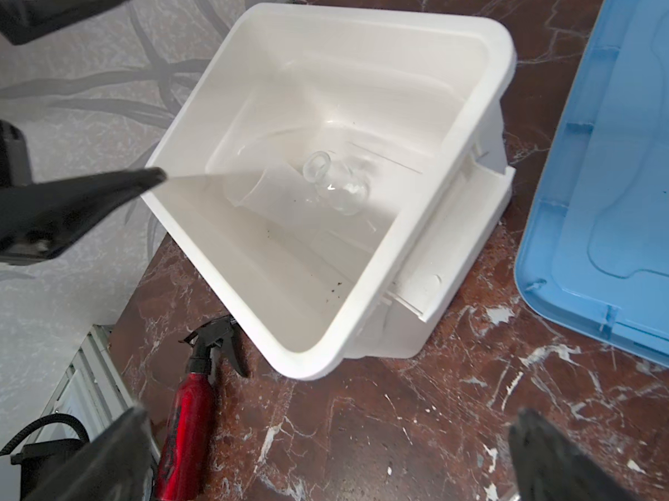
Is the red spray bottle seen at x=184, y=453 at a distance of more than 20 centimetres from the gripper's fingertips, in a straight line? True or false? True.
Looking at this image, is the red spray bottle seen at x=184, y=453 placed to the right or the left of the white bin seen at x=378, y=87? left
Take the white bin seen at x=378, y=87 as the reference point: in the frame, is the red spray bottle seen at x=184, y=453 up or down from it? down
